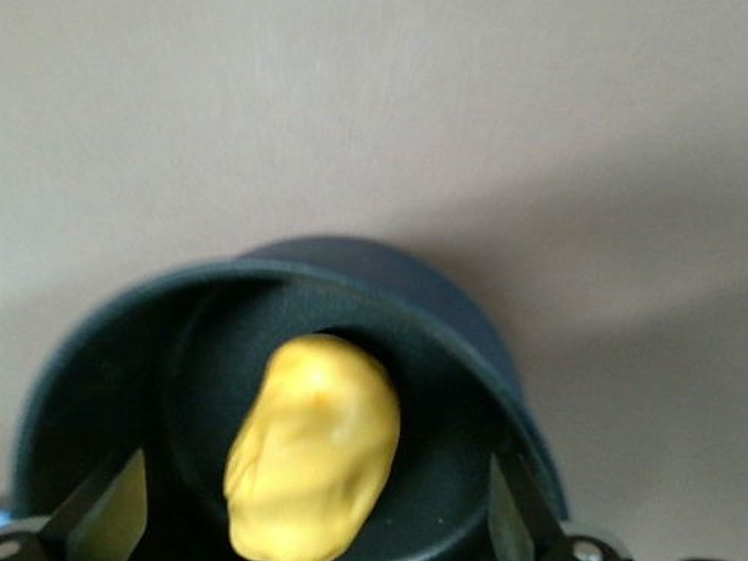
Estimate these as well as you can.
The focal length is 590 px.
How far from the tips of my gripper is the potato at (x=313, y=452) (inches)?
1.0
